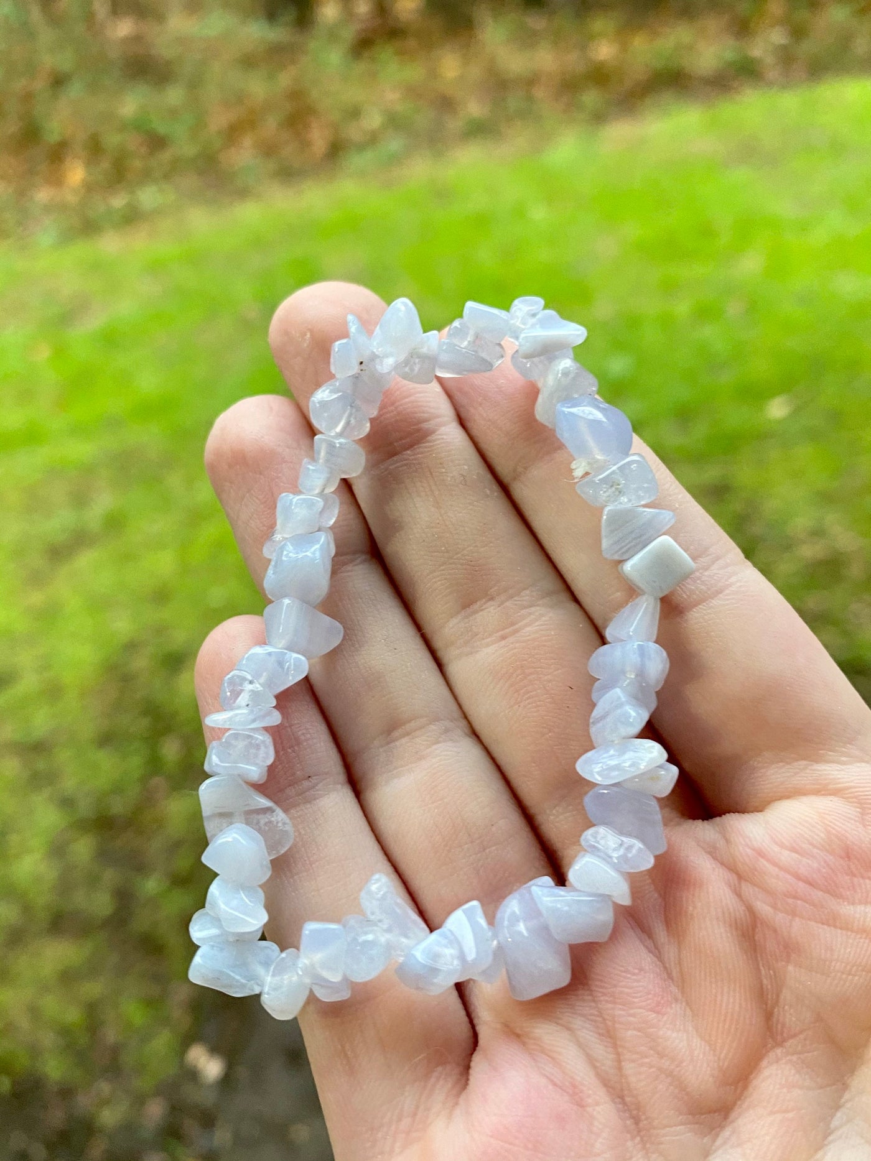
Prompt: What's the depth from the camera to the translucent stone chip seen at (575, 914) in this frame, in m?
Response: ~0.145 m

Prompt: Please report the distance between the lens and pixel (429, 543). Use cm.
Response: ~16.9 cm

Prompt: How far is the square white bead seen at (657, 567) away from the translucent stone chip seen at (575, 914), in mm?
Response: ~39 mm

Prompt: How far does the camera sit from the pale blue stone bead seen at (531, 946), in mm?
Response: ~145 mm

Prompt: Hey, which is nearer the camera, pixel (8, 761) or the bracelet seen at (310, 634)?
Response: the bracelet seen at (310, 634)

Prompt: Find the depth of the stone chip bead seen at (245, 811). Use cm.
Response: ~15.7 cm

